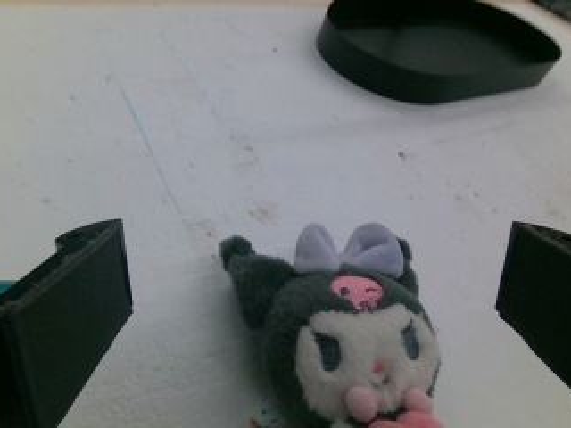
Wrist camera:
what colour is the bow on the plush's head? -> the bow is a pale lilac colour.
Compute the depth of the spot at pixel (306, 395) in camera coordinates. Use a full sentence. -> Judging by eye, the spot at pixel (306, 395) is 12.6 cm from the camera.
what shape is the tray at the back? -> a rounded, d-like shape
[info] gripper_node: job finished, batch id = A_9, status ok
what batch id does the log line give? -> the batch id in the log is A_9.
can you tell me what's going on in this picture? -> a dark plush character with a pale face and a bow is lying on a scuffed white surface, between two black gripper fingers. a shallow black tray sits further back, and there are faint blue lines and smudges on the surface.
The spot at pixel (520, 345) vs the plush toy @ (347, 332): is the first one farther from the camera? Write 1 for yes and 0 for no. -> 1
